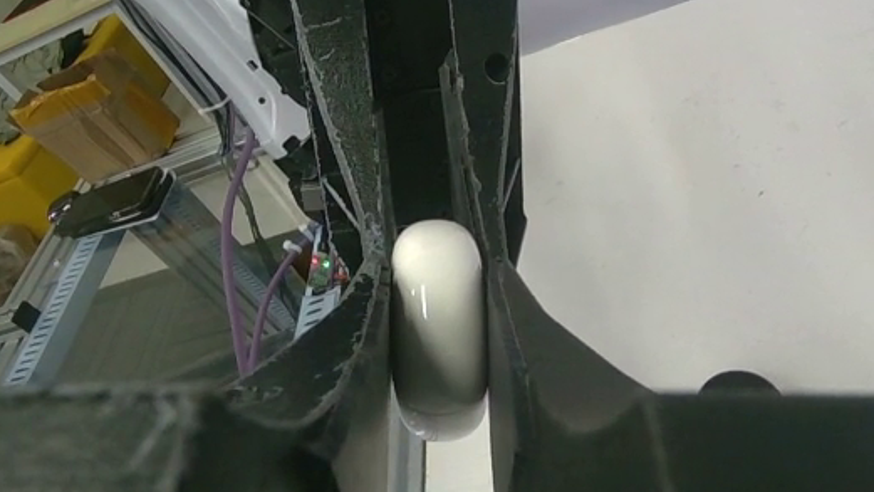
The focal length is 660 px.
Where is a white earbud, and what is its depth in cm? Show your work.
Pixel: (438, 313)
Endpoints: (439, 220), (439, 439)
Size in pixels = 439 − 220 = 219 px
Actual size ≈ 4.5 cm
Depth = focal length × actual size / size in pixels = 660 × 4.5 / 219 = 13.6 cm
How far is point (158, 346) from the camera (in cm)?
82.9
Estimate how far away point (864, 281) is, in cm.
41.2
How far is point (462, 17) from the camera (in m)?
0.184
